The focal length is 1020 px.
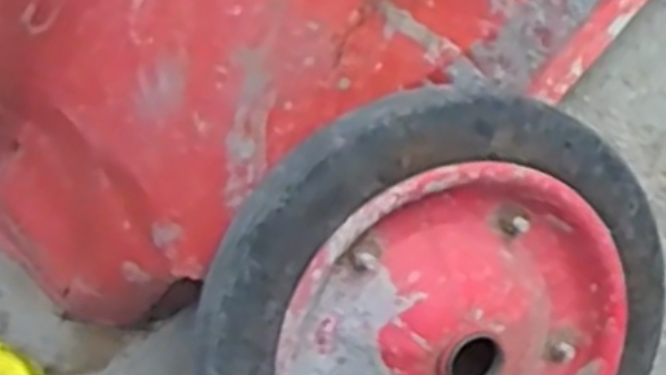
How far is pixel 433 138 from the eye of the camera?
1.819 feet

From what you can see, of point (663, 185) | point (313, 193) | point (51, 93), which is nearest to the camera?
point (313, 193)

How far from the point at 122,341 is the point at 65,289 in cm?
5.6

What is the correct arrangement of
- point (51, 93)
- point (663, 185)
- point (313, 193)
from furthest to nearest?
point (663, 185), point (51, 93), point (313, 193)

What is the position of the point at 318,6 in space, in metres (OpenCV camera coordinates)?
(-0.007, -0.094, 0.542)

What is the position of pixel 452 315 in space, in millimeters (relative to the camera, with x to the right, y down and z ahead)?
(68, 73, 577)

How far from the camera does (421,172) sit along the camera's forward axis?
21.83 inches

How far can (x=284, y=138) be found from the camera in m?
0.574

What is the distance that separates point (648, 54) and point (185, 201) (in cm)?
38.7

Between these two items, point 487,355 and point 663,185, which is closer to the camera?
point 487,355

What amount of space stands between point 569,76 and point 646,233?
0.449 feet

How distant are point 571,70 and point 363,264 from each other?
0.756ft

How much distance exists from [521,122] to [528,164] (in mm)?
24

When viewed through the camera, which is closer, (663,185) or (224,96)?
(224,96)

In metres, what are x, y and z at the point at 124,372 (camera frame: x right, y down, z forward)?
(-0.143, 0.127, 0.706)

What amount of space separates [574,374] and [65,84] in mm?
358

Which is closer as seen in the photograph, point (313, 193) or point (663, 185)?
point (313, 193)

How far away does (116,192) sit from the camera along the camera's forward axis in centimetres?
62.2

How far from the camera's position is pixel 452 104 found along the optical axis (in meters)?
0.557

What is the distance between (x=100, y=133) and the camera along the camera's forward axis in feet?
1.990

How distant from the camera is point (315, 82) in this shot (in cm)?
56.1

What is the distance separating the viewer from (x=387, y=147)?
21.56 inches

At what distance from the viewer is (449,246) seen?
58.7cm
